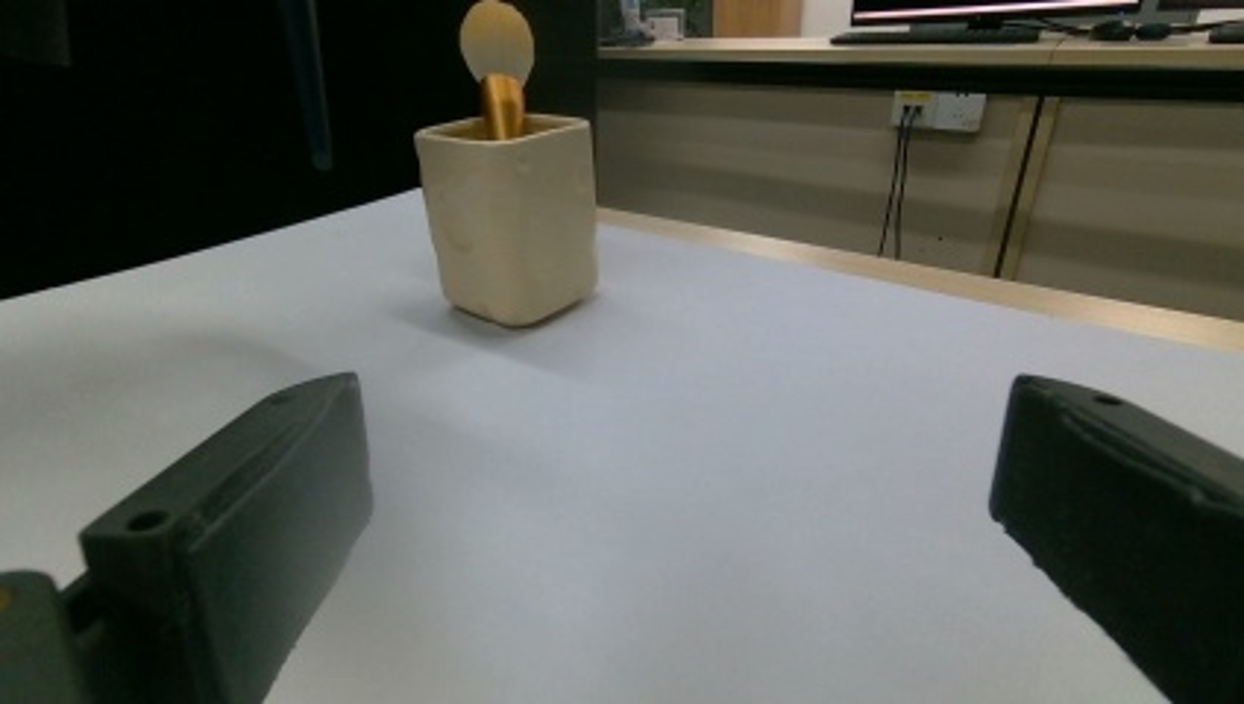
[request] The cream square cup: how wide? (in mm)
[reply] I'd say 96 millimeters.
